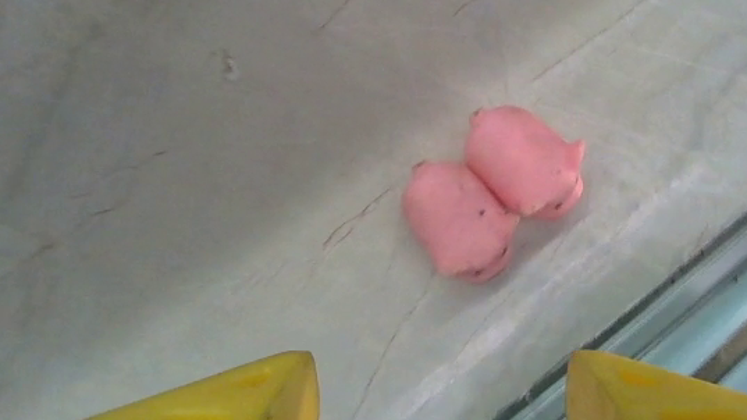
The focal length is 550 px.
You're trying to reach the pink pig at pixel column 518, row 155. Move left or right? The answer is right.
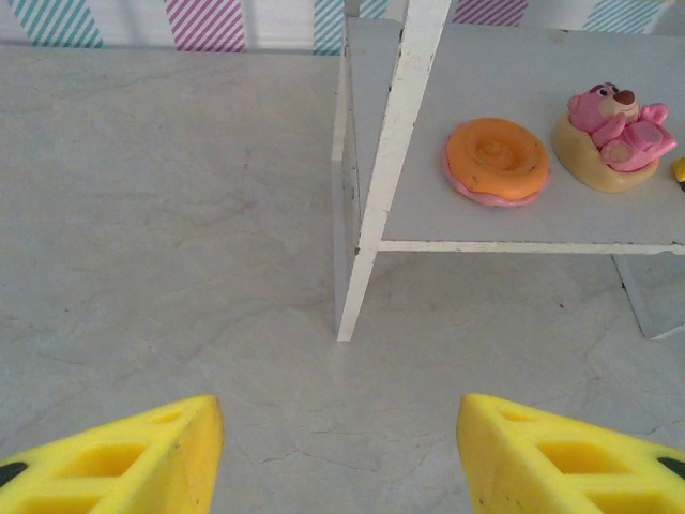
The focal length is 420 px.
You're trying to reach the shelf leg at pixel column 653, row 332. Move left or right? The answer is right.
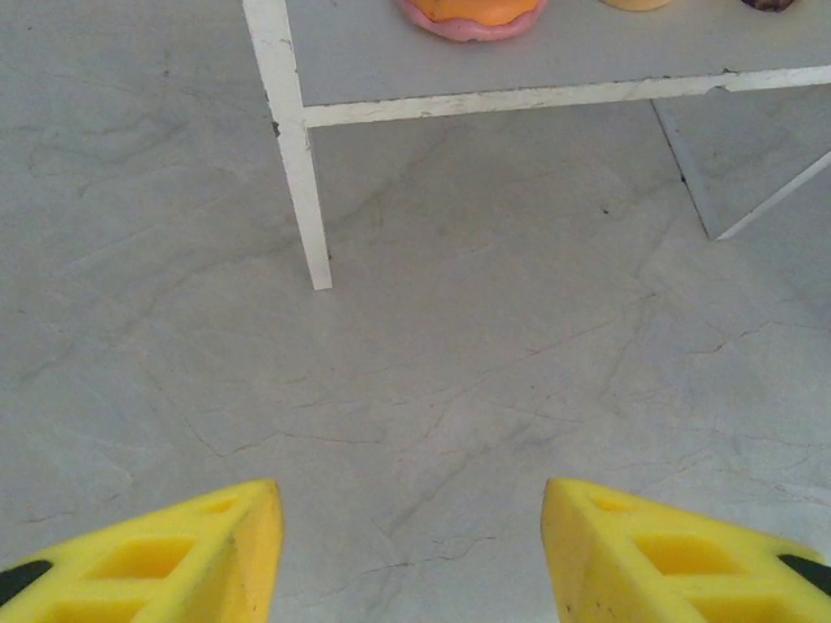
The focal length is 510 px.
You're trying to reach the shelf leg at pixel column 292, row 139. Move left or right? The answer is left.
